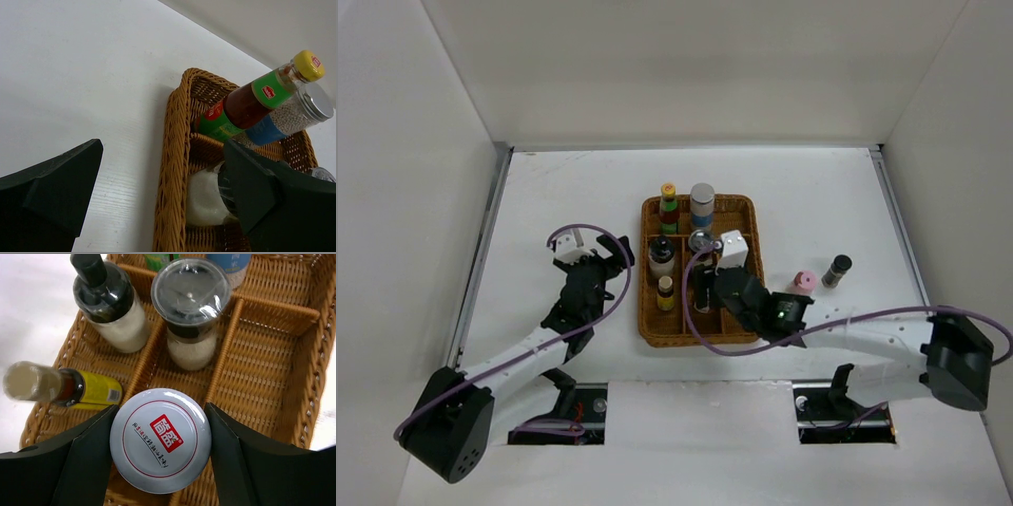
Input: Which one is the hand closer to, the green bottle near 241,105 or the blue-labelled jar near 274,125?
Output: The green bottle, it's closer.
